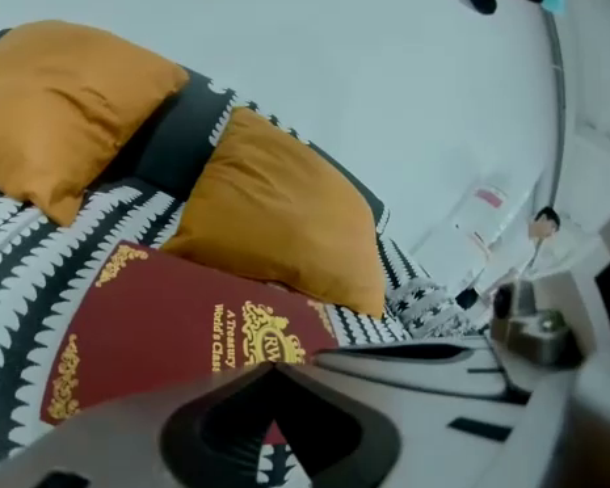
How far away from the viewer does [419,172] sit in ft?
2.542

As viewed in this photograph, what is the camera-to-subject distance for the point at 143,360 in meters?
0.094

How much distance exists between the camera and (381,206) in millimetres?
763

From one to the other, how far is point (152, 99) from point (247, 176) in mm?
253

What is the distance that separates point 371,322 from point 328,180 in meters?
0.346

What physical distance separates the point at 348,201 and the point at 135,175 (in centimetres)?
51.4

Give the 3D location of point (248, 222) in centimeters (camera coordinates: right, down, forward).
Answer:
(-8.1, -3.3, 28.1)

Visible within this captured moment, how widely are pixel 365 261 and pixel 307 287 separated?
158 mm

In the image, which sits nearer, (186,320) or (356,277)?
(186,320)

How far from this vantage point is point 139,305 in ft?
0.393

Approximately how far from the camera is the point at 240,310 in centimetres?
18.6

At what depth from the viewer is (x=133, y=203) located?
0.277 m

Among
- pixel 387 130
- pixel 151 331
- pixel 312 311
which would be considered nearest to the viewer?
pixel 151 331

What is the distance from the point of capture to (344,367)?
82mm

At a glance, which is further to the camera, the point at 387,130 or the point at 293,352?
the point at 387,130

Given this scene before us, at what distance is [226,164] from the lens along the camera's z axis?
0.993ft

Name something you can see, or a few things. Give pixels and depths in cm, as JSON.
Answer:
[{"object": "book", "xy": [172, 329], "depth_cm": 12.5}]

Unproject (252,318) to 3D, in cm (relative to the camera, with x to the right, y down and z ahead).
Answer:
(-5.3, 7.5, 18.7)
